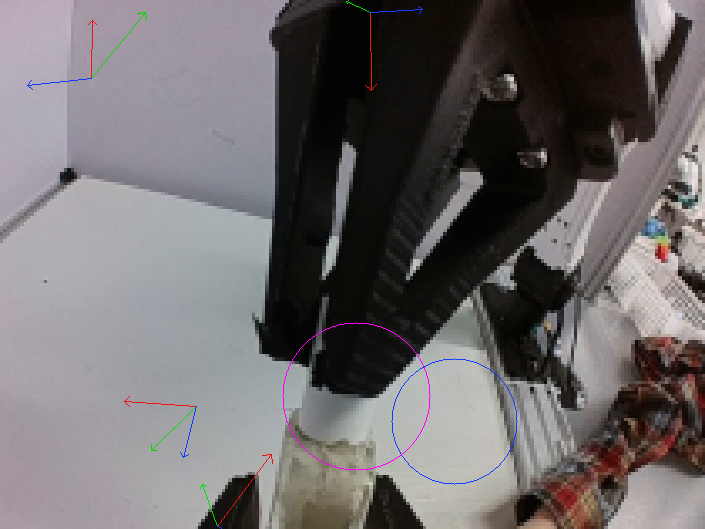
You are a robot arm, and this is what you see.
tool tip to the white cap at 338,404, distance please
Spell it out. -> three centimetres
